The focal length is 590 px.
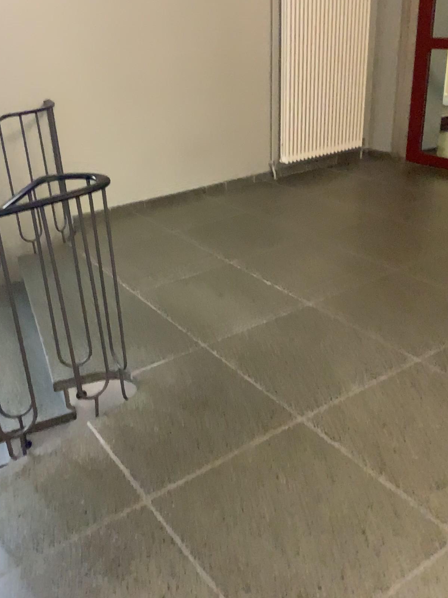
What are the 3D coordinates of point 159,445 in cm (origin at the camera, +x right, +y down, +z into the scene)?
(-24, 54, 221)

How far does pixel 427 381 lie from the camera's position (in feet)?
8.21

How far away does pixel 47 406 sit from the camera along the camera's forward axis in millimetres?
2708

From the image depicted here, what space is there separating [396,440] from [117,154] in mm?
3146

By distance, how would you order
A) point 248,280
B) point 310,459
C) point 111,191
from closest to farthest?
point 310,459, point 248,280, point 111,191

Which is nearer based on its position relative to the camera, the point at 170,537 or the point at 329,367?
the point at 170,537

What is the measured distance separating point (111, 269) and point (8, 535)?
105 cm

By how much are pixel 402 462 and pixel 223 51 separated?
371 centimetres

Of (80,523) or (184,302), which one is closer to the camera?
(80,523)

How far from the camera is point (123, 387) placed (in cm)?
260

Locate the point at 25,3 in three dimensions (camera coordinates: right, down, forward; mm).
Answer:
(-1290, -1912, 3739)

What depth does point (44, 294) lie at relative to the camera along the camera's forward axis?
88.6 inches

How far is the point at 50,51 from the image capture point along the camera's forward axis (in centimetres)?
394

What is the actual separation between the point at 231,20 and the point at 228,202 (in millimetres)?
1441

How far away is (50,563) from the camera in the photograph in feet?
5.77

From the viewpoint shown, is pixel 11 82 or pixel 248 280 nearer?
pixel 248 280

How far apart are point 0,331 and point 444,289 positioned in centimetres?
248

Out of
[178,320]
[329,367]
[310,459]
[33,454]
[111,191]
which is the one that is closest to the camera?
[310,459]

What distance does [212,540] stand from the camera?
71.4 inches

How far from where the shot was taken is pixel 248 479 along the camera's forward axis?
80.0 inches

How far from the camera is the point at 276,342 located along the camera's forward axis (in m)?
2.81

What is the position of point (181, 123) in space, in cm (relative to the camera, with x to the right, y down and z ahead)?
(-34, -141, 472)

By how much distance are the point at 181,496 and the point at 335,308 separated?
57.0 inches
